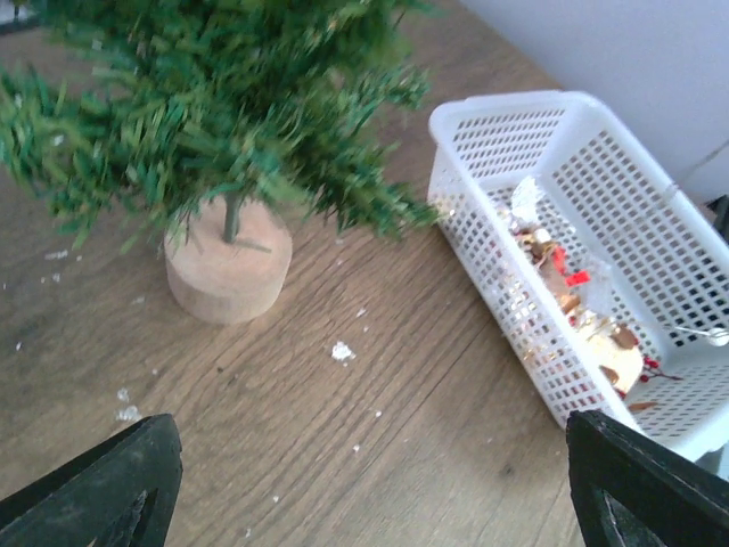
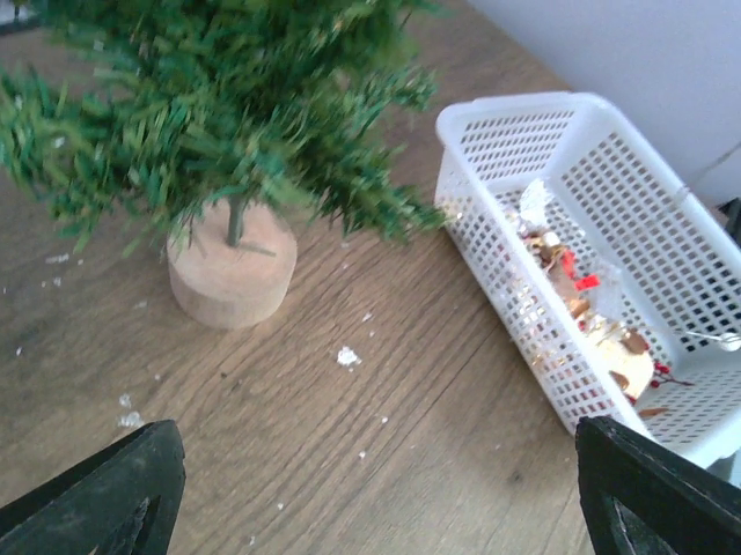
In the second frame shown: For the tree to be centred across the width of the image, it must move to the right.
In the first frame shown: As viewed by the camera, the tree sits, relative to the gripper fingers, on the left.
